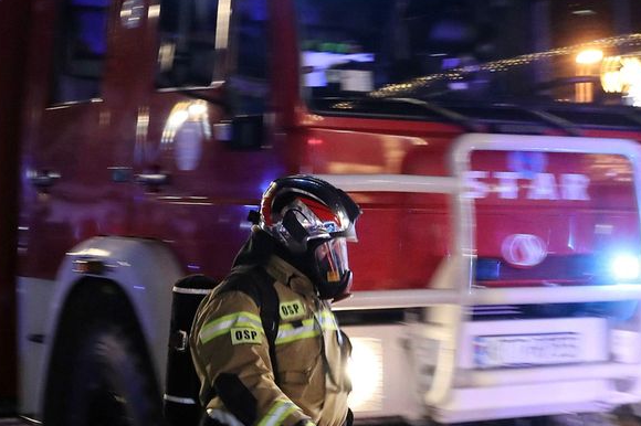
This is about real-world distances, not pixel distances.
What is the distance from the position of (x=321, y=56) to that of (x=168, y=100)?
2.61 feet

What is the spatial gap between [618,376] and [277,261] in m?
1.81

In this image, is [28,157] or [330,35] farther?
[28,157]

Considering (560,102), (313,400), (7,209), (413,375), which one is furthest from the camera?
(7,209)

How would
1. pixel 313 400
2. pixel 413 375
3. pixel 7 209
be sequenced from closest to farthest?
pixel 313 400 → pixel 413 375 → pixel 7 209

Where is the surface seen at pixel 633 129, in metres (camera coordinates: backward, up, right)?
(-6.04, 0.35, 1.34)

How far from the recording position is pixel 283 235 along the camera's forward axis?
415 cm

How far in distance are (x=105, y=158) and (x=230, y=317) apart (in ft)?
7.62

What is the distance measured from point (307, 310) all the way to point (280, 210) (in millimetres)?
315

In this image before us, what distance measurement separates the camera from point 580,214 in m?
5.64

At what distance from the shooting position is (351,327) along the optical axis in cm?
492

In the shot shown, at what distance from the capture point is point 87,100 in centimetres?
638

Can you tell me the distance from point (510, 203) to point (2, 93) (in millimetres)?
2856

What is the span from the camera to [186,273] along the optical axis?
5.45m

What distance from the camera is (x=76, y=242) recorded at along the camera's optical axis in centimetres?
632

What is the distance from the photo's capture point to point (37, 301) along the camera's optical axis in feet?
21.8

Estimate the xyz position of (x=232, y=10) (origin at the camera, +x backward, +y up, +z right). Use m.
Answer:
(-5.26, 0.75, -0.33)

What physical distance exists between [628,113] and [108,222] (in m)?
2.30

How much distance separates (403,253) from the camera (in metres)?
5.15

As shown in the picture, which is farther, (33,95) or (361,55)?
(33,95)

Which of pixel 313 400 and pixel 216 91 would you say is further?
pixel 216 91

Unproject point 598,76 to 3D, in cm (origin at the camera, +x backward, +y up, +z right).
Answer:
(-613, 59, 120)

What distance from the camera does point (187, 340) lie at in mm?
4773
